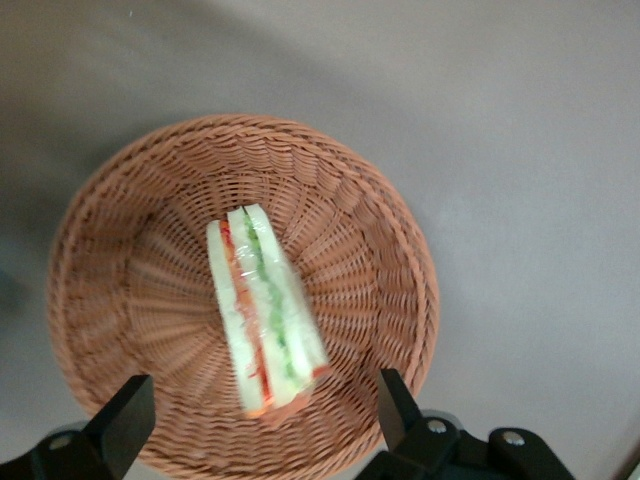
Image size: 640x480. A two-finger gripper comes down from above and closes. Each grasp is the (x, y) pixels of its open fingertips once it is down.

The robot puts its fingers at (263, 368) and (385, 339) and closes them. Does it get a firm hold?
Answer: No

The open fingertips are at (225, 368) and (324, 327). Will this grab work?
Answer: Yes

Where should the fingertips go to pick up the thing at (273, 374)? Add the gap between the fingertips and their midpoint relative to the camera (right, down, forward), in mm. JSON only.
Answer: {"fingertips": [[213, 321], [307, 279]], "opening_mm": 69, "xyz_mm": [-42, 37, 258]}

